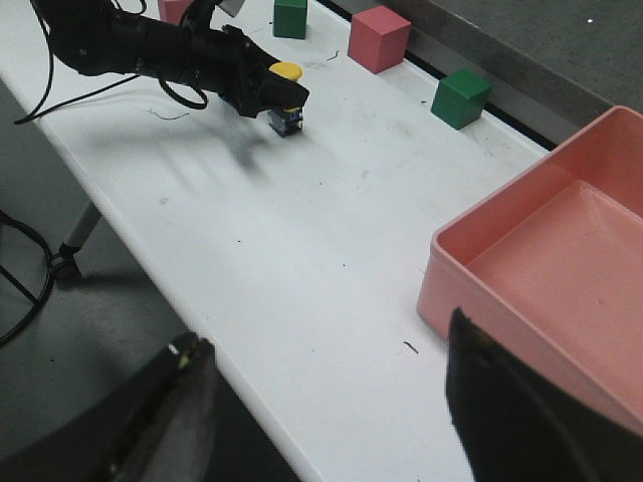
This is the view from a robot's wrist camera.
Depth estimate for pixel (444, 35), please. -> ~672 mm
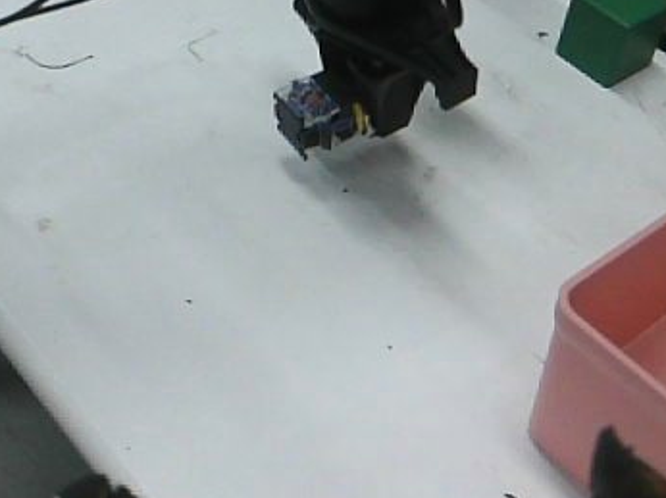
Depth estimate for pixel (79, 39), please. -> ~629 mm
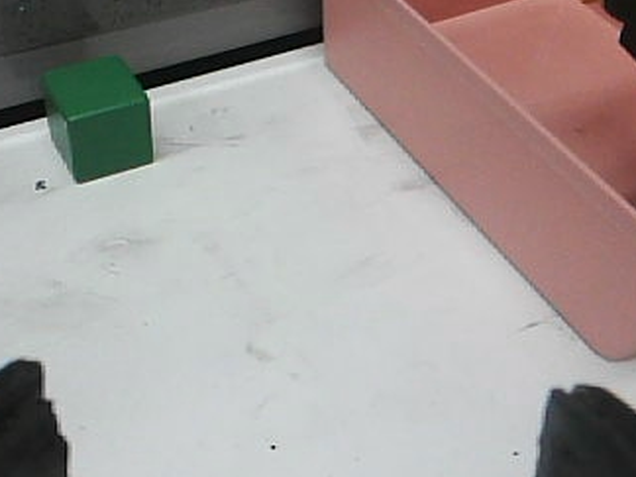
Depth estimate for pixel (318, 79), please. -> ~647 mm
